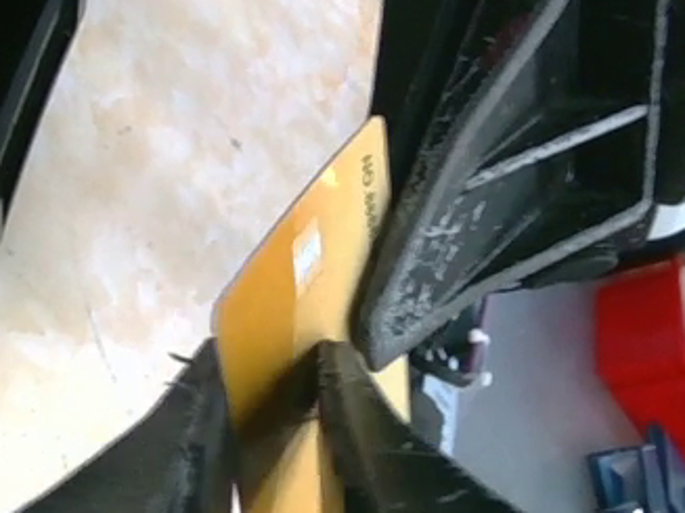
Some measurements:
Q1. How far into the scene is the surface at [380, 377], counting from the camera? Answer in centimeters.
A1. 16.8 cm

Q2. How far does the surface at [143, 243] lie from the point of view of this shot? Answer in centimeters.
A2. 36.3 cm

Q3. Identify the one closer to the camera: the surface at [432, 346] or the surface at [522, 392].
A3. the surface at [432, 346]

Q4. Which is closest to the camera between the surface at [183, 103] and the surface at [336, 195]?
A4. the surface at [336, 195]

Q5. Kindly provide the distance between the surface at [422, 495] and the surface at [336, 195]. Answer in centimeters.
A5. 6.7 cm

Q6. how about the surface at [422, 495], is it farther than 5.3 cm from the camera
A6. yes

